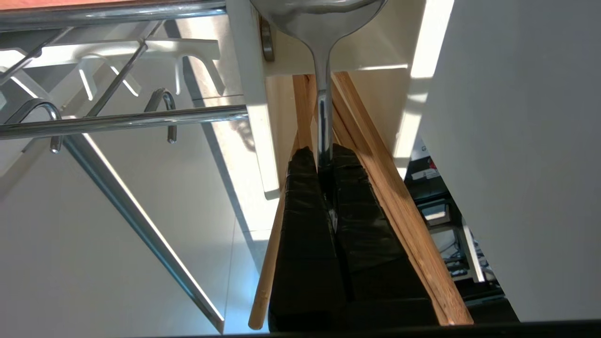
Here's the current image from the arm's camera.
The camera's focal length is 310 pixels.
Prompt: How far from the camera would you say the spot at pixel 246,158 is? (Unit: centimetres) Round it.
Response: About 93 centimetres

